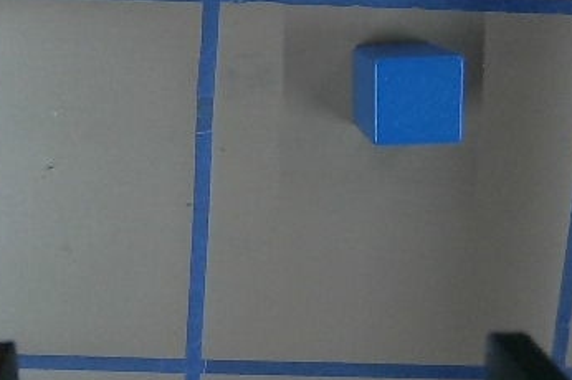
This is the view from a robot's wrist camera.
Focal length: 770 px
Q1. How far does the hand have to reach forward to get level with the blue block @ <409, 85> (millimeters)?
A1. Close to 256 mm.

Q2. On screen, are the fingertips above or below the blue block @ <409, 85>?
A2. The fingertips appear below the blue block @ <409, 85> in the camera image.

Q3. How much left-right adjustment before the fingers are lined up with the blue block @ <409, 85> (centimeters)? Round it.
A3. From here, 10 cm right.

